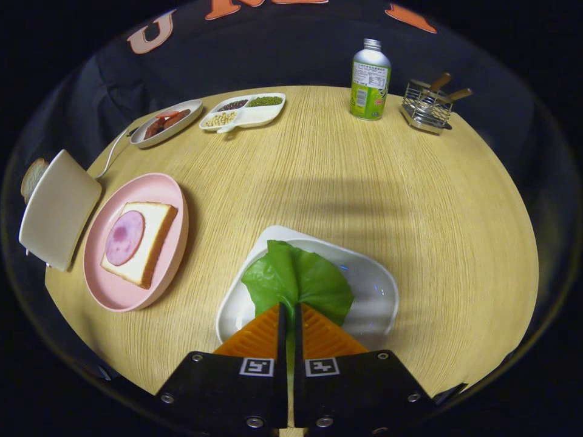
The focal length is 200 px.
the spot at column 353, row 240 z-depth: 7.2 inches
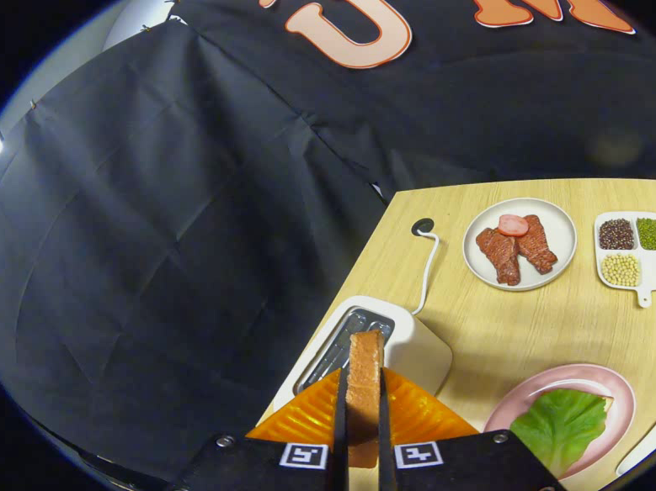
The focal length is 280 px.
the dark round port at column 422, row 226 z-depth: 24.0 inches
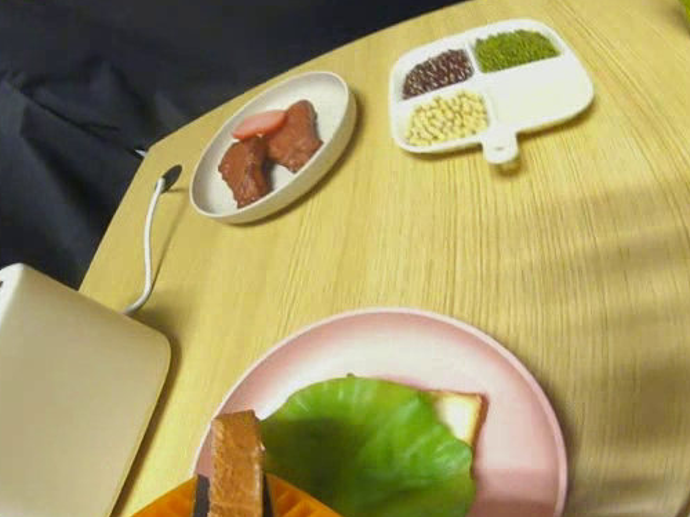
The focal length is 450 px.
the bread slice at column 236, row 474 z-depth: 4.4 inches
